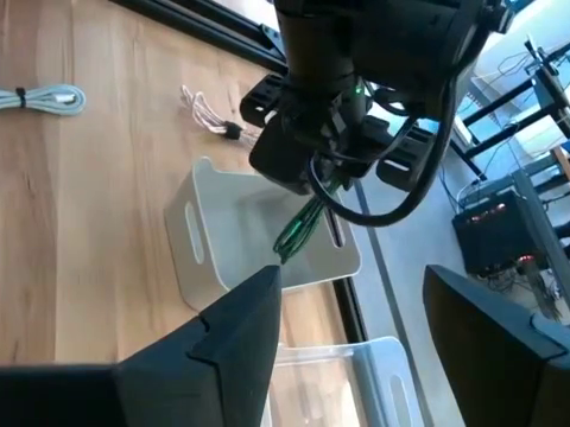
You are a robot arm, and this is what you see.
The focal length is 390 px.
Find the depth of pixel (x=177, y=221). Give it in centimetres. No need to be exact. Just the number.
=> 39
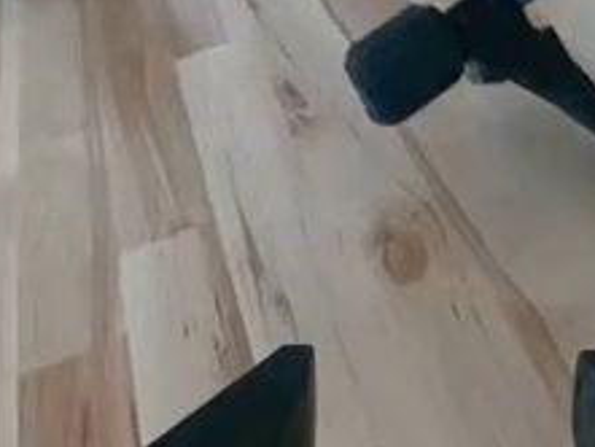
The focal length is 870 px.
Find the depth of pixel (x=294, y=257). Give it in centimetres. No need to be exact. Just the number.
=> 35
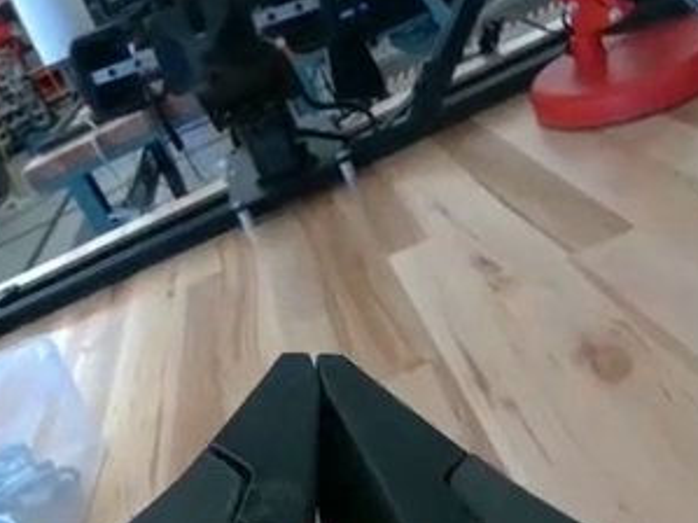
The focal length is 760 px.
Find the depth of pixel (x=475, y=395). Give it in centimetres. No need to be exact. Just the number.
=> 39
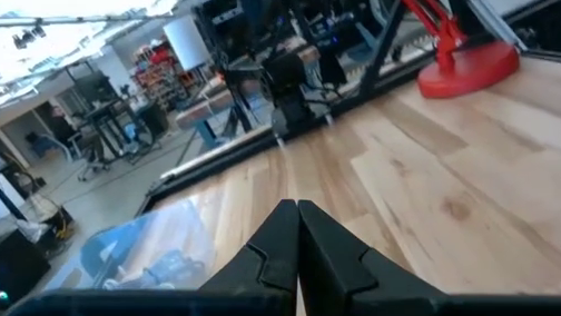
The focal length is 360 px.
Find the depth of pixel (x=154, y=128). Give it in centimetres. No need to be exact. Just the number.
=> 534
